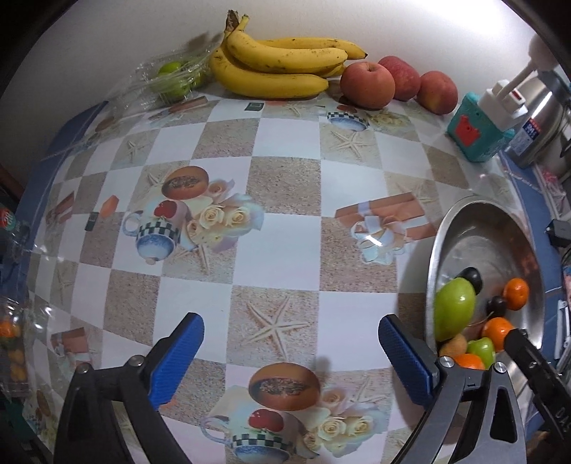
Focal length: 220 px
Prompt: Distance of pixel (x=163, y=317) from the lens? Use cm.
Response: That's 15.2 cm.

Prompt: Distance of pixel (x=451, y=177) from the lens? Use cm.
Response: That's 20.2 cm.

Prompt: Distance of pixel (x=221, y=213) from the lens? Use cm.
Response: That's 17.9 cm.

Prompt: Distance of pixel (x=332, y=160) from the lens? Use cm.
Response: That's 19.8 cm.

